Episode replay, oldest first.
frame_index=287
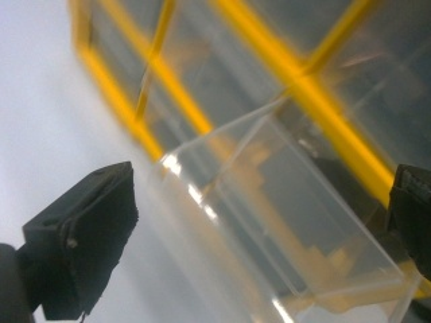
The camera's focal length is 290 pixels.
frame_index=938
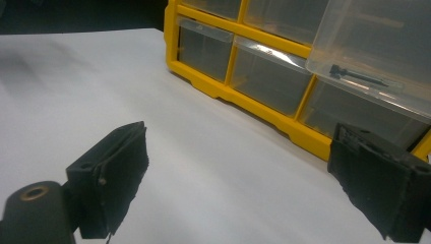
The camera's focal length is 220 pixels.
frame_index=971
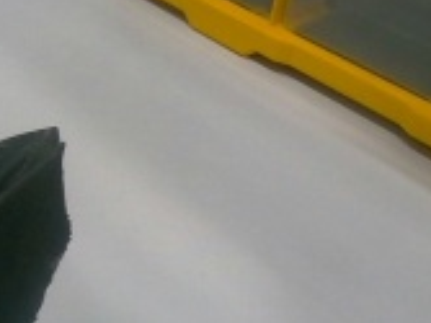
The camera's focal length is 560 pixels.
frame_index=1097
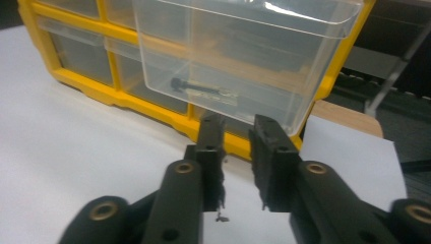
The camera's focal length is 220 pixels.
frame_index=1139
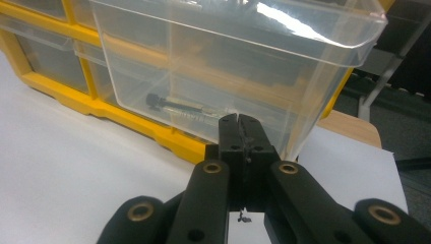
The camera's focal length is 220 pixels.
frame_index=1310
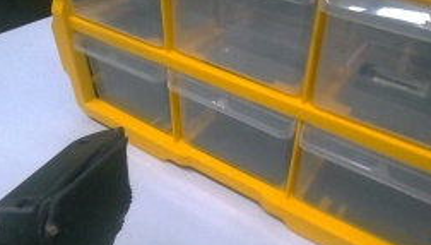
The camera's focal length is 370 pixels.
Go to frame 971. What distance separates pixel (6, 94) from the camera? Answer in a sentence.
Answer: Pixel (6, 94) lies at roughly 295 mm from the camera.
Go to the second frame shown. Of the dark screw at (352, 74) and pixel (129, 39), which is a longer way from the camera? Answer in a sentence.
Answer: Comparing how far the dark screw at (352, 74) and pixel (129, 39) are from the camera, the farther is pixel (129, 39).
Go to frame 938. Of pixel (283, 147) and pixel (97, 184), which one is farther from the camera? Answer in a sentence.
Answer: Looking at pixel (97, 184) and pixel (283, 147), the one further back is pixel (283, 147).
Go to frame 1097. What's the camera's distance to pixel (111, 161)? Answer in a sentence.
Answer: The distance between the lens and pixel (111, 161) is 257 mm.
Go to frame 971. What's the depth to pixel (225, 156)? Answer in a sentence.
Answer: Pixel (225, 156) sits 279 mm from the camera.
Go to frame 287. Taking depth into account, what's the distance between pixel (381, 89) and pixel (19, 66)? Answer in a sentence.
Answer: The straight-line distance between pixel (381, 89) and pixel (19, 66) is 378 mm.
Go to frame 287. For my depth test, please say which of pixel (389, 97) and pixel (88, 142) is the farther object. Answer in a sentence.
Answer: Between pixel (389, 97) and pixel (88, 142), the more distant from the lens is pixel (88, 142).
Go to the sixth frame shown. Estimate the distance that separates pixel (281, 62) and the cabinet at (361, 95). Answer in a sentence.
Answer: The distance from pixel (281, 62) to the cabinet at (361, 95) is 57 mm.
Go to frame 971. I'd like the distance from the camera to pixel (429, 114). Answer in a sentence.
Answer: The scene depth at pixel (429, 114) is 290 mm.
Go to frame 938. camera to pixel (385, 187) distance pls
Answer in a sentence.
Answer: The photo places pixel (385, 187) at a depth of 67 mm.
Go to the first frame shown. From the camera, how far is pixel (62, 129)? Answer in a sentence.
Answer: Pixel (62, 129) appears at a camera distance of 327 mm.
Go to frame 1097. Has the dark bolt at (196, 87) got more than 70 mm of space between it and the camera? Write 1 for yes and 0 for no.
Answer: 1
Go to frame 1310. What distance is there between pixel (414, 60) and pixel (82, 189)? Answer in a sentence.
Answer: Pixel (414, 60) and pixel (82, 189) are 181 mm apart.
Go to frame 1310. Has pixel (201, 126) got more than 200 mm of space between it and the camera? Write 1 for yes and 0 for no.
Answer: 1
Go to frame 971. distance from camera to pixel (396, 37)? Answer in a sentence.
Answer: Relative to the camera, pixel (396, 37) sits at a depth of 296 mm.
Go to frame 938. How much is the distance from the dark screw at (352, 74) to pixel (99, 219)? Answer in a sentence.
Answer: The vector from the dark screw at (352, 74) to pixel (99, 219) has a length of 259 mm.
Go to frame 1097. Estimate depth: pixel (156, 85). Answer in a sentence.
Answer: The photo places pixel (156, 85) at a depth of 168 mm.
